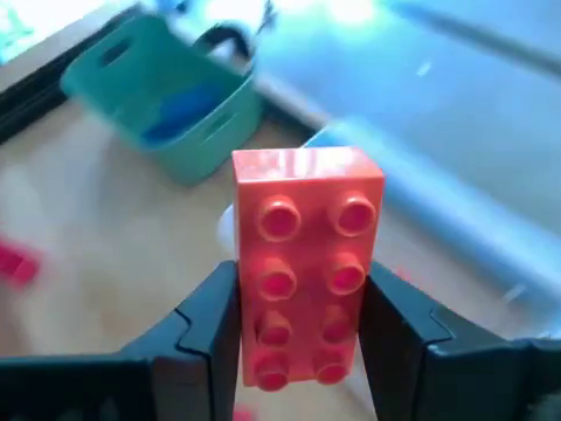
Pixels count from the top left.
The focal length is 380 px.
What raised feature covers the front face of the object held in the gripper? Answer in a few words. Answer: Rows of round studs
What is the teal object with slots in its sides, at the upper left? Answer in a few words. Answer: A plastic bin
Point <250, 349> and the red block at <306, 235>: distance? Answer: Roughly 3.4 cm.
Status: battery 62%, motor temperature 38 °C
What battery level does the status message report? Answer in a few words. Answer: 62%
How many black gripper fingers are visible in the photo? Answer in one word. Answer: Two
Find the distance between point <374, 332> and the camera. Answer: Roughly 8.2 cm.
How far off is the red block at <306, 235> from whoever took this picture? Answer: Roughly 8.6 cm.
